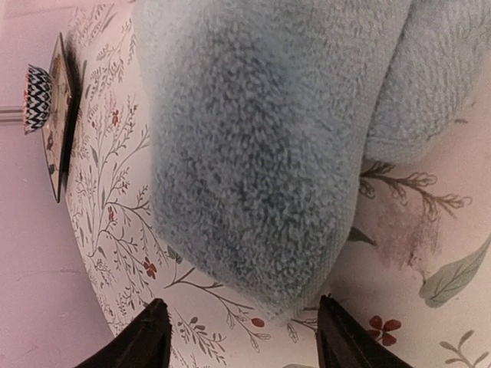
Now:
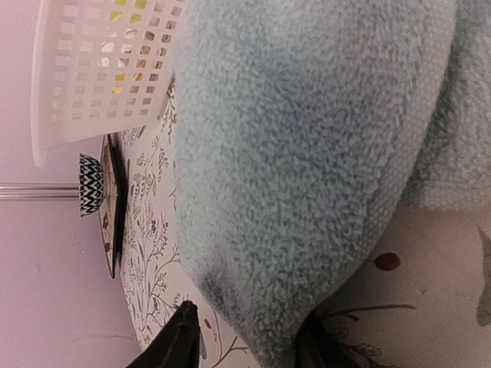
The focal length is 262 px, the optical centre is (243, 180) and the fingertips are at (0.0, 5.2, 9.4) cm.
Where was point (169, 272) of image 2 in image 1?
[133, 165]
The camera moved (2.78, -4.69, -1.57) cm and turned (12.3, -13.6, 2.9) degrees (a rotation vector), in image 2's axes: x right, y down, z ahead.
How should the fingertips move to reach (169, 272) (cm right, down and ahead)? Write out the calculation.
Match in image 1: (133, 165)
Lens distortion: too large to triangulate
Depth ≈ 20.9 cm
Right of the camera ≈ -6.4 cm
Down from the camera ≈ 7.9 cm
From the fingertips = (right, down, depth) − fingertips = (-6.4, 7.9, 20.9) − (0.0, 5.2, 9.4) = (-6.4, 2.7, 11.5) cm
If I closed now, would that point be between the fingertips? no
